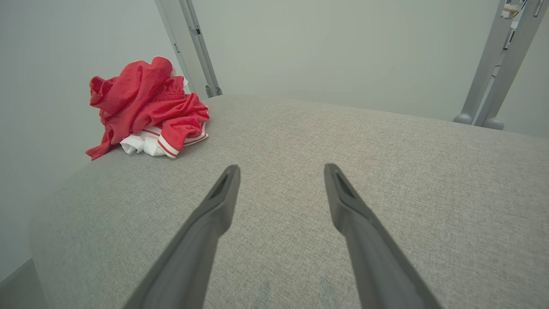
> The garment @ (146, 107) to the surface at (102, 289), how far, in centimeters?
Approximately 26.9 cm
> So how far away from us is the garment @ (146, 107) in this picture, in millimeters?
Approximately 359 mm
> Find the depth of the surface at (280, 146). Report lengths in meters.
Approximately 0.314 m
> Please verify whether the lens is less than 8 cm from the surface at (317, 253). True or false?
False
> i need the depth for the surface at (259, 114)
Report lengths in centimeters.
Approximately 42.0 cm
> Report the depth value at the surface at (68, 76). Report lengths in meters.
Approximately 0.590 m
